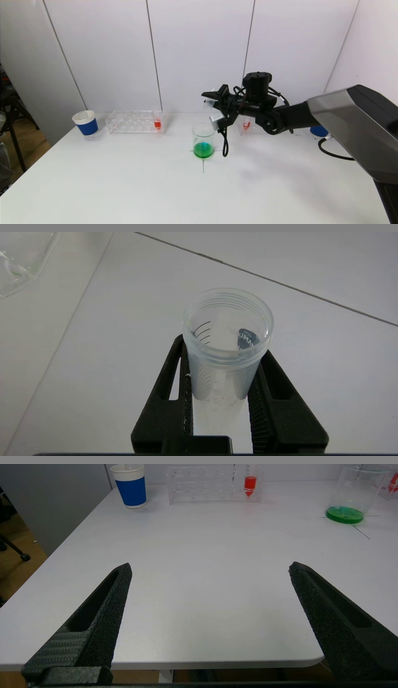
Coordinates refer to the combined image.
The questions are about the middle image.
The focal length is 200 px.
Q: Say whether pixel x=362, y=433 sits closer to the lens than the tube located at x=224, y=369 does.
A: no
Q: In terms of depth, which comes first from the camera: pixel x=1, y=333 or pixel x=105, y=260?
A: pixel x=1, y=333
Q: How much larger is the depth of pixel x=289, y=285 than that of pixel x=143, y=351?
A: 5.5 cm
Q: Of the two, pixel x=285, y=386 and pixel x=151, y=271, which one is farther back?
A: pixel x=151, y=271
